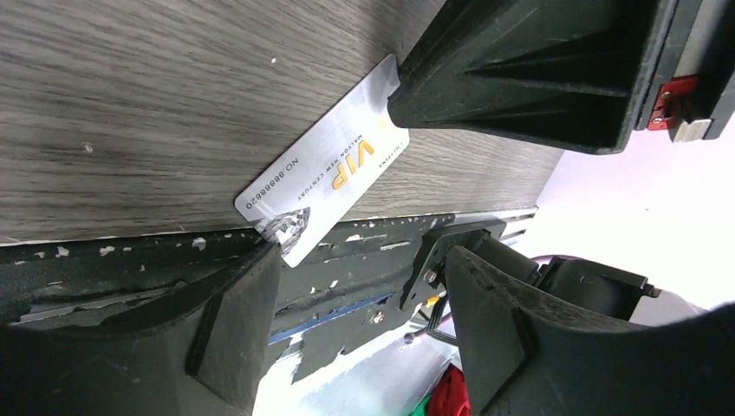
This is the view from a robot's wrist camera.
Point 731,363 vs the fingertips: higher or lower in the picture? lower
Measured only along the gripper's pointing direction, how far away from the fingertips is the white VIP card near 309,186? 0.021 m
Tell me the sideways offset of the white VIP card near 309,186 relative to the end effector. 0.020 m to the left
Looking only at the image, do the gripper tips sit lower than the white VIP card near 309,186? yes
